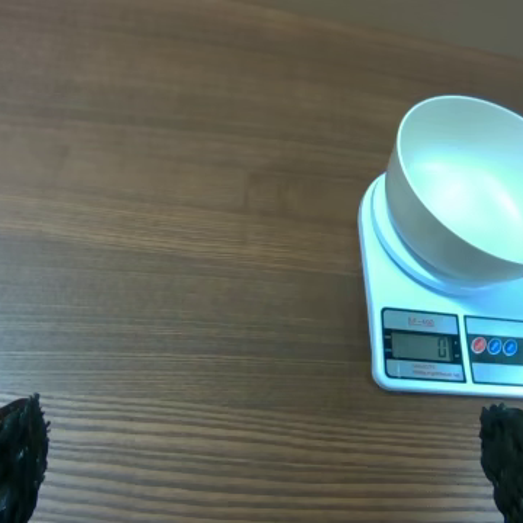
Is the white bowl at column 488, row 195 positioned to the left or right of the gripper in this frame?
A) left
B) right
Answer: B)
Say whether the white scale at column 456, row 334 is less than 73 centimeters from the pincer tips.
A) Yes
B) No
Answer: A)
Compute the distance along the gripper's forward axis from the finger tips to the white bowl.
A) 34.3 centimeters
B) 18.2 centimeters
Answer: A)
